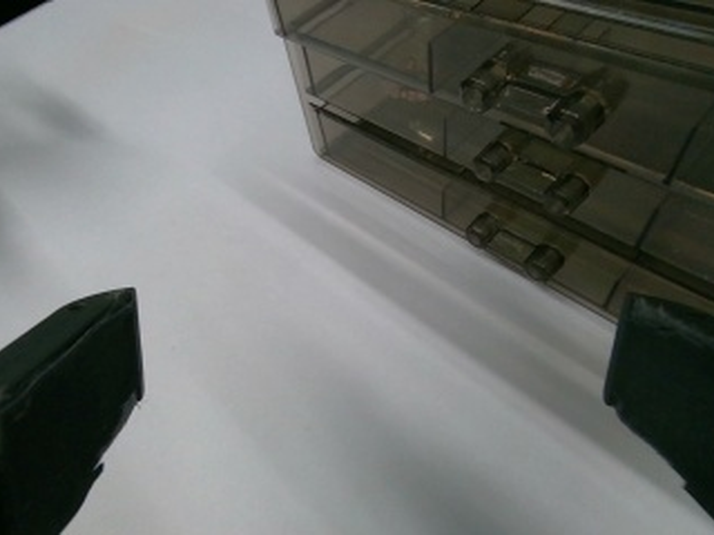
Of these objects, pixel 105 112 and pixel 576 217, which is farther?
pixel 105 112

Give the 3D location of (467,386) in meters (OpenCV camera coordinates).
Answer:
(0.039, 0.042, 0.174)

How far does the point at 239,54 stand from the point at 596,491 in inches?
12.58

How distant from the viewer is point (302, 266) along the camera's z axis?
0.711 feet

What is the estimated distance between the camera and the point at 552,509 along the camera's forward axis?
0.149 meters

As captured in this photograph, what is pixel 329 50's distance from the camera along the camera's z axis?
0.604 ft

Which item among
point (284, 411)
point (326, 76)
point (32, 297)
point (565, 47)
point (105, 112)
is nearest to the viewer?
point (565, 47)

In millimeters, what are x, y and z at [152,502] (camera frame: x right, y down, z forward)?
(-73, 84, 167)

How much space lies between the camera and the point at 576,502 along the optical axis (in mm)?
149

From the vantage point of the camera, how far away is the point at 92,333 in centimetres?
6.9

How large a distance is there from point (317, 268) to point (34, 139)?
242 millimetres

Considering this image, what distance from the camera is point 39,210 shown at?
270 millimetres

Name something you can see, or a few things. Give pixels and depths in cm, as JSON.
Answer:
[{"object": "small handle", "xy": [529, 83], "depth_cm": 13.2}, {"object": "drawer box", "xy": [632, 123], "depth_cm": 12.6}]

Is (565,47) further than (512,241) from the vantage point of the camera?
No

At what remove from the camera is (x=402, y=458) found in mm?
164

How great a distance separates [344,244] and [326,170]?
0.050 metres

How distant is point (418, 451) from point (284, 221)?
0.401ft

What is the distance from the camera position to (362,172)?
23.5 centimetres
